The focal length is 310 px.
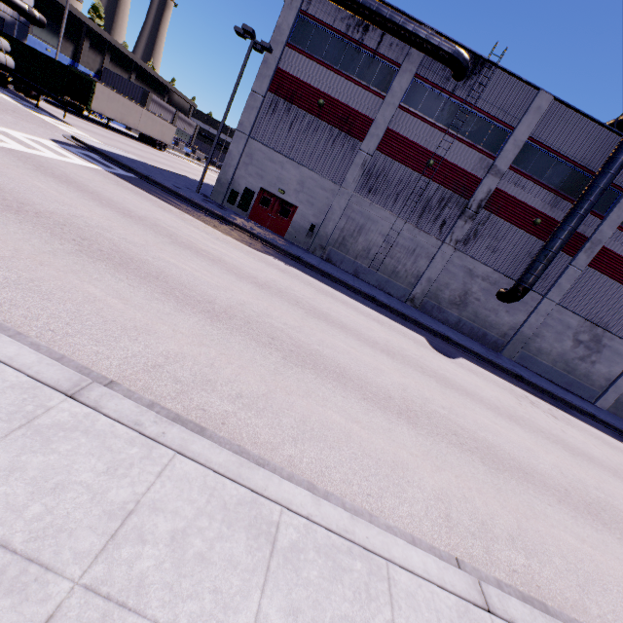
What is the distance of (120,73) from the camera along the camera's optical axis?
51.3 metres

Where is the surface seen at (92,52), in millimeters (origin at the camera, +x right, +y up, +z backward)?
(-31987, 37971, -45594)

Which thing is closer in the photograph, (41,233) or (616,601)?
(616,601)

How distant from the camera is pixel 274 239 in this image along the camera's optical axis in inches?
774

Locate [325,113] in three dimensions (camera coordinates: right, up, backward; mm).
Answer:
(920, 12908, -20297)

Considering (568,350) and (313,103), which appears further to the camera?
(568,350)

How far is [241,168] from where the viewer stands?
2178 centimetres

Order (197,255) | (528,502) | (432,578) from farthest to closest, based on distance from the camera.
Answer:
(197,255)
(528,502)
(432,578)

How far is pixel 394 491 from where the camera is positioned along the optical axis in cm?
475

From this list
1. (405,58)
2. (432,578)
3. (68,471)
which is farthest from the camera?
(405,58)

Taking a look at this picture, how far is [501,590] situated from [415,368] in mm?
7075

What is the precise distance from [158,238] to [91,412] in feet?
26.3

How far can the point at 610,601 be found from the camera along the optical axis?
4.88 meters

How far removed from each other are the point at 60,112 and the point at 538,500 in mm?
40869

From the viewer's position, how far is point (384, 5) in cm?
1847

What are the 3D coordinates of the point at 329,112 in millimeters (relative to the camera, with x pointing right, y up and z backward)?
(1171, 12941, -20250)

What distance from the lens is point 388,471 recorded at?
5.09m

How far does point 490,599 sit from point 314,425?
2.91 metres

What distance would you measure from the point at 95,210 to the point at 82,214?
912 millimetres

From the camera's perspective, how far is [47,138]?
15.3 metres

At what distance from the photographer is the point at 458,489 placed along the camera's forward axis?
5602 millimetres

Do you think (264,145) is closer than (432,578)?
No

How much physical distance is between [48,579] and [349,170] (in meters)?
22.3
